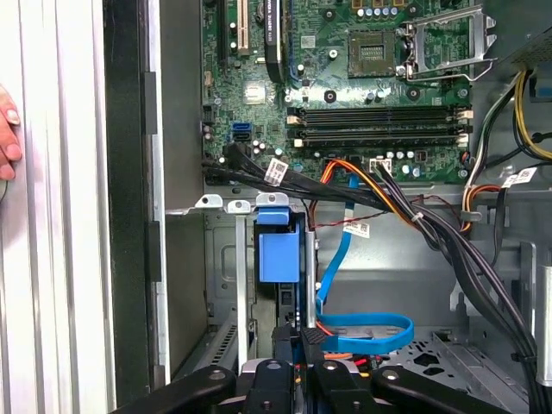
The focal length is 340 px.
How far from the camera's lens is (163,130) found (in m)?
0.180

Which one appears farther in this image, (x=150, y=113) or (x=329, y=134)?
(x=329, y=134)

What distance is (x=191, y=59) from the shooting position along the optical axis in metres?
0.295

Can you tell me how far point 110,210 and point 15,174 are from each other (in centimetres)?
27.6

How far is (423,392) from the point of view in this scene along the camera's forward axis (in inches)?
3.69

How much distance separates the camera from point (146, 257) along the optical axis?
174mm

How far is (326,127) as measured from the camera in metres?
0.312

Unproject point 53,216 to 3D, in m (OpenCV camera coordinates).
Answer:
(-0.237, 0.004, 0.364)

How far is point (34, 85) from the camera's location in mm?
361

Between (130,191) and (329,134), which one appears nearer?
(130,191)

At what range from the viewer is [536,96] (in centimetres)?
31.2

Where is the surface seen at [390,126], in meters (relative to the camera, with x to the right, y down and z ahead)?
(0.105, -0.078, 0.310)

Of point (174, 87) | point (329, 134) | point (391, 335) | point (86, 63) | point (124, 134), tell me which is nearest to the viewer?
point (124, 134)

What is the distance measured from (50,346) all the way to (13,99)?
269mm

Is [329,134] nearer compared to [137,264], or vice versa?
[137,264]

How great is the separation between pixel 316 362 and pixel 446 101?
285 millimetres

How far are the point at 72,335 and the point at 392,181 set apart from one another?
36.3 cm

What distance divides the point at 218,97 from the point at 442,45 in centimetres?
21.1

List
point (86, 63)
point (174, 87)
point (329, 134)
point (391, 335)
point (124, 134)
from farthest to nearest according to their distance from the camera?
point (86, 63)
point (391, 335)
point (329, 134)
point (174, 87)
point (124, 134)

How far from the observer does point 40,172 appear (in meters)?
0.363

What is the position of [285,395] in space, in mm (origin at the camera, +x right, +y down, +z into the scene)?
(3, 49, 90)

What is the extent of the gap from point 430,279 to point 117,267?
28.6 centimetres

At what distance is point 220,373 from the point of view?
10.3 centimetres
